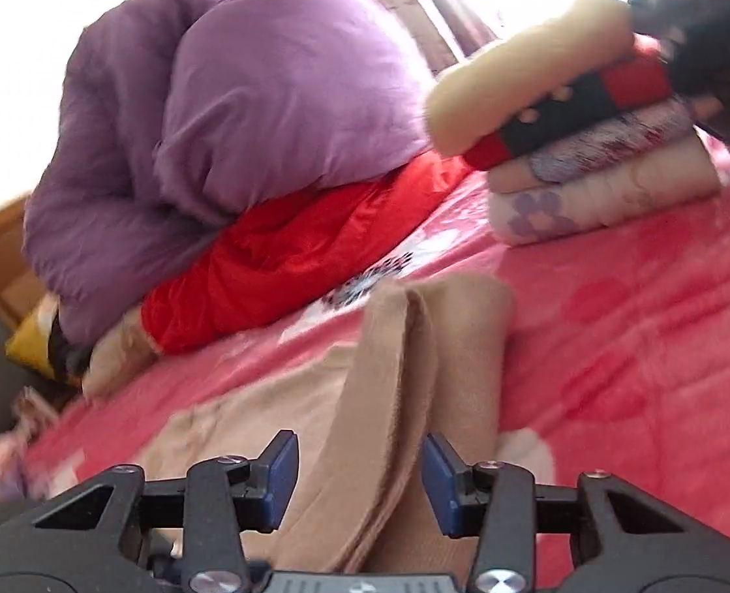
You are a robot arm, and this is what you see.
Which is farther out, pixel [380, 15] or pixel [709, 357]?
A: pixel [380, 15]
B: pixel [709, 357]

A

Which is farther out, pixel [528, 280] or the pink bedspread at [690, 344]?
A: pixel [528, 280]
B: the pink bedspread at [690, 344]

A

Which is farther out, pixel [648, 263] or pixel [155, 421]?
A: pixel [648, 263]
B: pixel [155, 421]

B

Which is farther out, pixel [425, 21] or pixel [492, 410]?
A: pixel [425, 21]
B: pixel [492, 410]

A

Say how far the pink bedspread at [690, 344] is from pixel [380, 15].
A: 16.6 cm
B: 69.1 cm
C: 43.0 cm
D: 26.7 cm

B

